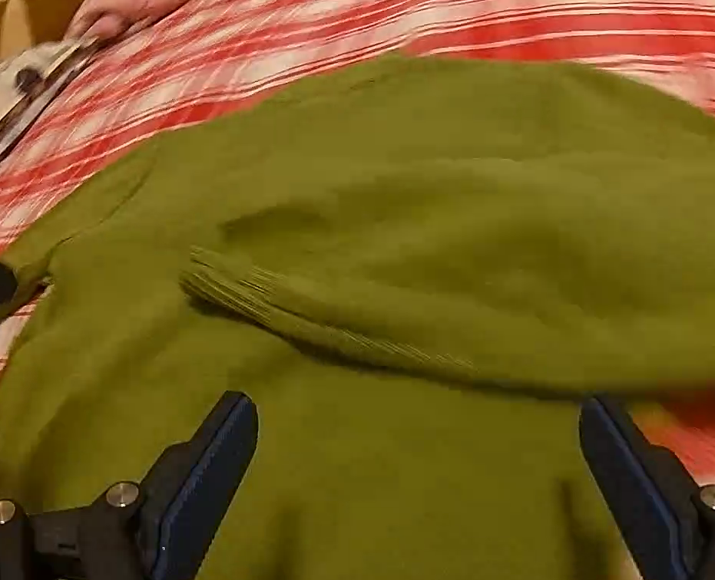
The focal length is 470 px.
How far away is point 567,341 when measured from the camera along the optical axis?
0.524ft

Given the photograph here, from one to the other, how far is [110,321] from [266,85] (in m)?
0.281

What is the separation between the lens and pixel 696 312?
0.137 m

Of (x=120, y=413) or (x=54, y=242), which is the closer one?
(x=120, y=413)

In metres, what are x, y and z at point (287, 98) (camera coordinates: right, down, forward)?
(-0.062, -0.160, 0.373)

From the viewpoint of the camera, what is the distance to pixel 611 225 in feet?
0.543

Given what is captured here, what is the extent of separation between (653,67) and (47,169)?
2.333 feet

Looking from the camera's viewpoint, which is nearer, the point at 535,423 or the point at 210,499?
the point at 210,499

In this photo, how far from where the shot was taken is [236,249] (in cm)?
25.7

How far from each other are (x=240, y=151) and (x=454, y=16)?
0.768 ft

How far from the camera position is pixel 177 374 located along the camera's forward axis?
8.75 inches

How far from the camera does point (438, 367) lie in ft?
0.567

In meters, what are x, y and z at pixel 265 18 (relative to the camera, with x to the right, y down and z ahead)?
(-0.143, -0.384, 0.585)

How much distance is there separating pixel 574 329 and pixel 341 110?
0.233 m

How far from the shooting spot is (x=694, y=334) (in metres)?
0.131

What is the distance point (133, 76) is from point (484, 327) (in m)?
0.719

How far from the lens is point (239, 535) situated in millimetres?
161

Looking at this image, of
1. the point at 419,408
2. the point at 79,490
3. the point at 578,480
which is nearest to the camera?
the point at 578,480

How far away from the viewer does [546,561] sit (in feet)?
0.392

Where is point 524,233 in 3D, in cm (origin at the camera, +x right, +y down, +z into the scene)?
(6.7, -2.2, 17.9)

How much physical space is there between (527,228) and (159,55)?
73.8cm

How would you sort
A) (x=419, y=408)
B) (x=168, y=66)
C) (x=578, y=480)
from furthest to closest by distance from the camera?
1. (x=168, y=66)
2. (x=419, y=408)
3. (x=578, y=480)
